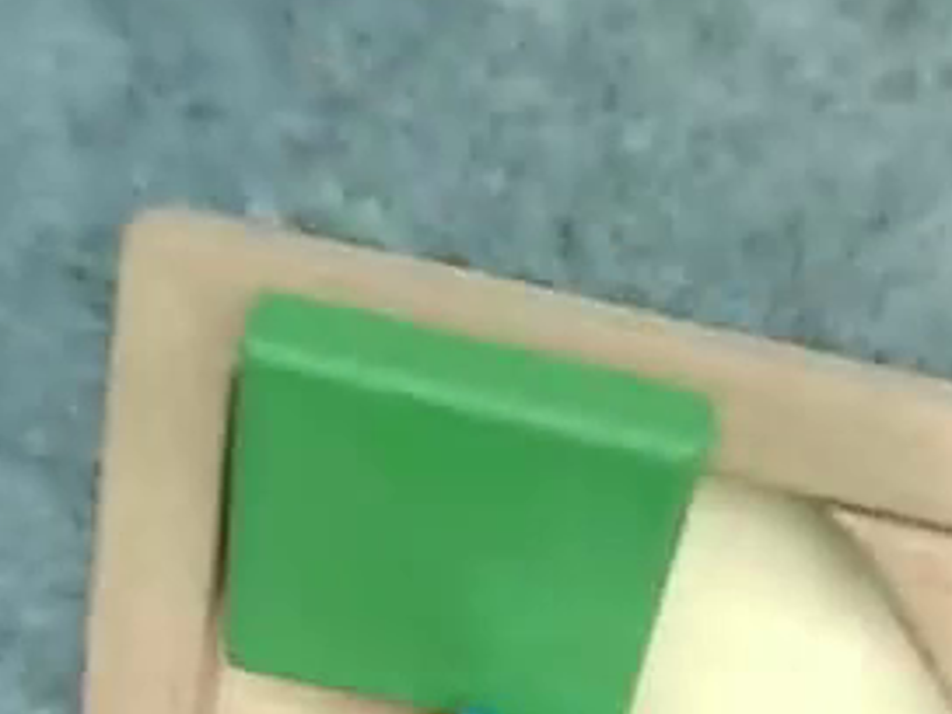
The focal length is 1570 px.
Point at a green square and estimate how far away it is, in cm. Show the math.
Pixel: (453, 509)
Opposite edges: (233, 472), (663, 573)
Span in pixels = √((663 − 233)² + (573 − 472)²) = 442 px
True span ≈ 3.5 cm
Distance = focal length × true span ÷ span in pixels = 1570 × 3.5 ÷ 442 = 12.4 cm
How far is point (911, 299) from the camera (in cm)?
13.2
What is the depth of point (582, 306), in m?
0.127
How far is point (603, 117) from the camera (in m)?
0.127
